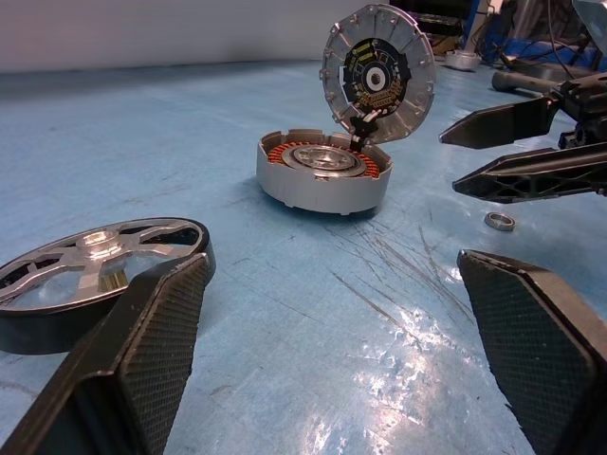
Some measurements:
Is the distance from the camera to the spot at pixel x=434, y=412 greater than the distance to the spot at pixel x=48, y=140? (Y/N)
N
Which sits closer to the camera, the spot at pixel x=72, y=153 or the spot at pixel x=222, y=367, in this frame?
spot at pixel x=222, y=367
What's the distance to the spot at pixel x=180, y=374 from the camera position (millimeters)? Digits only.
84
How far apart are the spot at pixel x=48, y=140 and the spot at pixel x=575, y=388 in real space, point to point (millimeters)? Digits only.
358
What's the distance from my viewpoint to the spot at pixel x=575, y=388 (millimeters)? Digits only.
62
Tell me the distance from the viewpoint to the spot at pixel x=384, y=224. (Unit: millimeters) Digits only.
246
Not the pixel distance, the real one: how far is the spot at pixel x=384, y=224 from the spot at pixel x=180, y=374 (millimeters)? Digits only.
185
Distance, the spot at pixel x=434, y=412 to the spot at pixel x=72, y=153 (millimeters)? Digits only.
297
